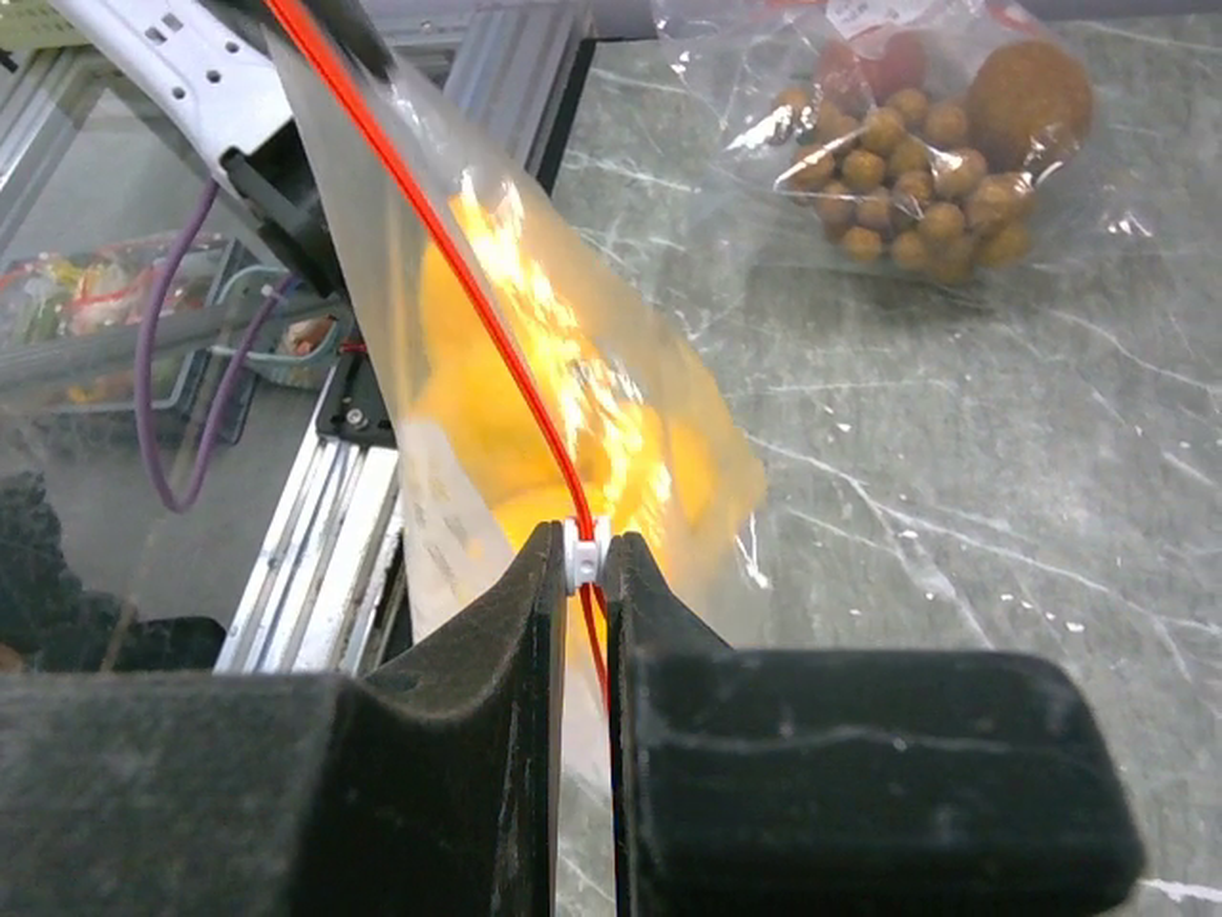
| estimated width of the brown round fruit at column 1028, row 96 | 5.9 centimetres. |
